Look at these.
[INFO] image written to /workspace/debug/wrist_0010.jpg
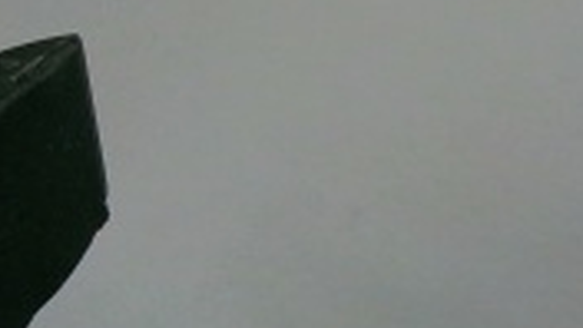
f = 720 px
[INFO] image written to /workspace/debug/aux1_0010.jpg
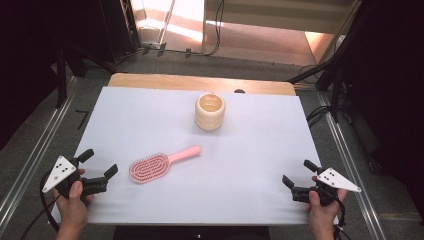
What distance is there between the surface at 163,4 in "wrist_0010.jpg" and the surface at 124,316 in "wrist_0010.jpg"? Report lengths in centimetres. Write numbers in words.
twelve centimetres
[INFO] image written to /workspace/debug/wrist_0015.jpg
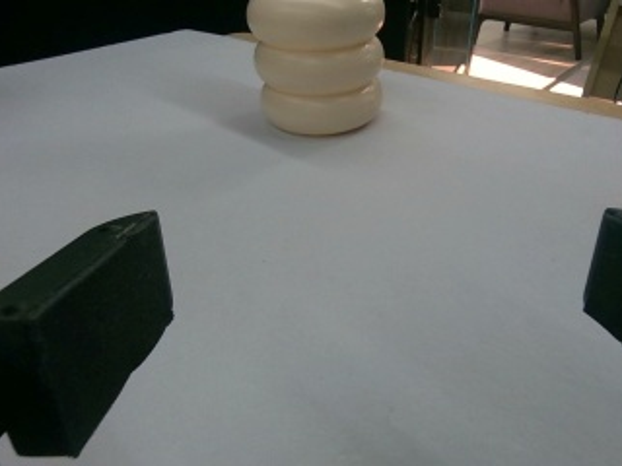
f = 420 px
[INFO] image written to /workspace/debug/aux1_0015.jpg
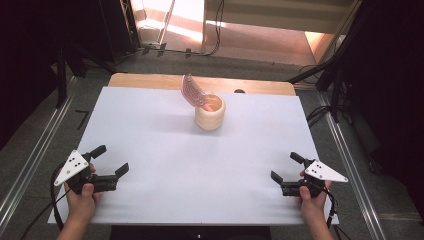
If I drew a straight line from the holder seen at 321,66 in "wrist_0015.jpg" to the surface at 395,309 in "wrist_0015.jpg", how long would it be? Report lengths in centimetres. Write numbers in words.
twenty centimetres
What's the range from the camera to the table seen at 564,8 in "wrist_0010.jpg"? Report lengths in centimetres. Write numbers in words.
twenty-two centimetres
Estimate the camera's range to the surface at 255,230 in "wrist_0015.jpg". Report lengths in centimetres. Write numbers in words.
twenty-four centimetres
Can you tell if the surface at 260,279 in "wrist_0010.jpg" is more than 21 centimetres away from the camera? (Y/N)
N
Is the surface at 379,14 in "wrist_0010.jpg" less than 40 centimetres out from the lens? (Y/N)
Y
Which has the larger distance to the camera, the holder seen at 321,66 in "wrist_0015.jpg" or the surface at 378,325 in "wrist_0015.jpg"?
the holder seen at 321,66 in "wrist_0015.jpg"
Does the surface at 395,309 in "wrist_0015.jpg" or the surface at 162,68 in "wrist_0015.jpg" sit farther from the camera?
the surface at 162,68 in "wrist_0015.jpg"
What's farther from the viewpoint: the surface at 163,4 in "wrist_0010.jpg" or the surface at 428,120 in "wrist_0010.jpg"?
the surface at 163,4 in "wrist_0010.jpg"
